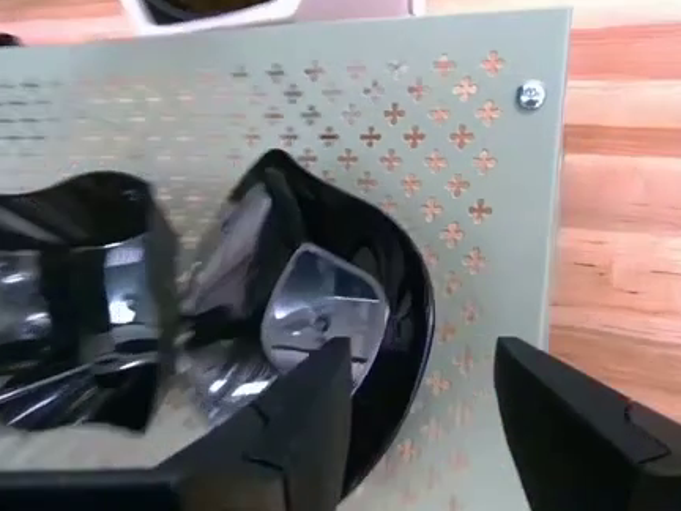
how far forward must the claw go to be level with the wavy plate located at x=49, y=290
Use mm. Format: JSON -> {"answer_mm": 92}
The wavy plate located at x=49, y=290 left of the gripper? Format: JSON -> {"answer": true}
